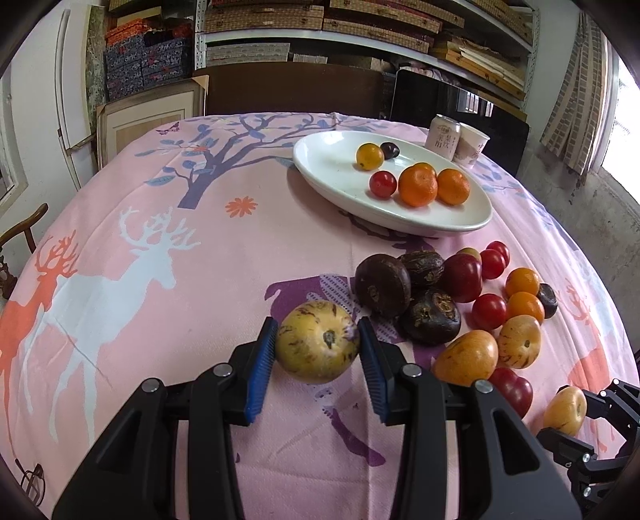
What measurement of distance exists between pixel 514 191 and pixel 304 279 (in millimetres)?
475

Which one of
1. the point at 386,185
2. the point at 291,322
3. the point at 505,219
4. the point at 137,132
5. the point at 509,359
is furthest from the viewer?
the point at 137,132

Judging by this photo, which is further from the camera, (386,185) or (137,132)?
(137,132)

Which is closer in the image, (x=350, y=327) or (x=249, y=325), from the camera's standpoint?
(x=350, y=327)

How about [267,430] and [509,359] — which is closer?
[267,430]

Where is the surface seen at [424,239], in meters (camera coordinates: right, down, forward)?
(0.107, -0.024, 0.227)

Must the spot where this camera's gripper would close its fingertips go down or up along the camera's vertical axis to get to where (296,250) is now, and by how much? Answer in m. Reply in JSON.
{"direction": "up", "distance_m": 0.046}

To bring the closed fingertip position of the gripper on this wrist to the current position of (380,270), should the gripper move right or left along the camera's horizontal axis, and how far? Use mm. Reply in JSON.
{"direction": "right", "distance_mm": 39}

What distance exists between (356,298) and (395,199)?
14.5 centimetres

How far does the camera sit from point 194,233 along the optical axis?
0.662ft

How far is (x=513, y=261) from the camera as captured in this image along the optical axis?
224 millimetres

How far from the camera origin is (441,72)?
92.0 centimetres

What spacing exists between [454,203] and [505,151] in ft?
4.520

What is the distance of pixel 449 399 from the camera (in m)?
0.065

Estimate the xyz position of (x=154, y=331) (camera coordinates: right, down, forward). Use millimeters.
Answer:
(-107, 44, 133)

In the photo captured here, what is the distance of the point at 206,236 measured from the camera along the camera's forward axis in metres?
0.201

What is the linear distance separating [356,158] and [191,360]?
0.294 m

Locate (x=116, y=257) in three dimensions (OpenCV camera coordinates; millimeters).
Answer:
(-174, -6, 163)

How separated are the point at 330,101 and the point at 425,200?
1.002m

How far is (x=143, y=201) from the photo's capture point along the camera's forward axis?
0.741 ft

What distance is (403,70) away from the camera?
80.3 cm

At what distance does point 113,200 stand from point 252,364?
0.281 m

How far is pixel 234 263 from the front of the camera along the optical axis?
18.3cm

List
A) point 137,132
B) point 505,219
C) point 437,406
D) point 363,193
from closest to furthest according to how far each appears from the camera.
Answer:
1. point 437,406
2. point 363,193
3. point 505,219
4. point 137,132

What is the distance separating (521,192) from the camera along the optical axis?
1.179ft

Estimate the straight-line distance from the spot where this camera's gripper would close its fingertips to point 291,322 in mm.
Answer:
29

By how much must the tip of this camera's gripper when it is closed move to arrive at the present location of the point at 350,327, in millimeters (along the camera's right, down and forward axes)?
(16, -6, -22)
